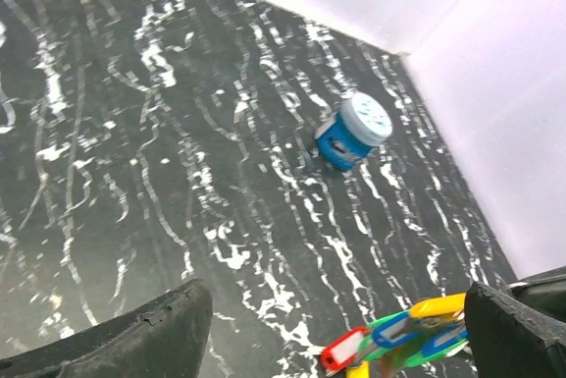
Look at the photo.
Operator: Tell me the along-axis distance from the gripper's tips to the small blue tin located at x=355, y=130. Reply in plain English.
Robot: 12.6 inches along the approach axis.
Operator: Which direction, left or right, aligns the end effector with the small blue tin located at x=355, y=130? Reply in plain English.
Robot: Should be right.
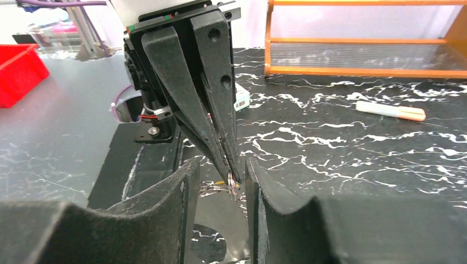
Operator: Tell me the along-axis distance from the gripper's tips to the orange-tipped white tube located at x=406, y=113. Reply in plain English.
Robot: 9.0 inches along the approach axis.
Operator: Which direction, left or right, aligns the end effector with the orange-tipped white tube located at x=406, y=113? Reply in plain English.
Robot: Should be right.
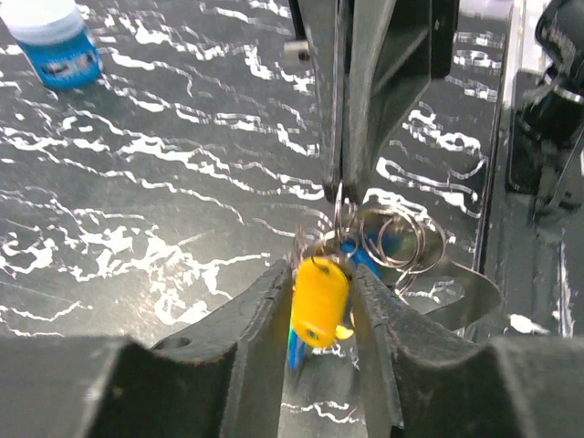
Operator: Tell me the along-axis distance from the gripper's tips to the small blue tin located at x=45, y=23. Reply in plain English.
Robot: 11.2 inches along the approach axis.
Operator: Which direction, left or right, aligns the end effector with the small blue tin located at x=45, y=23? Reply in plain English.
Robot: Should be left.
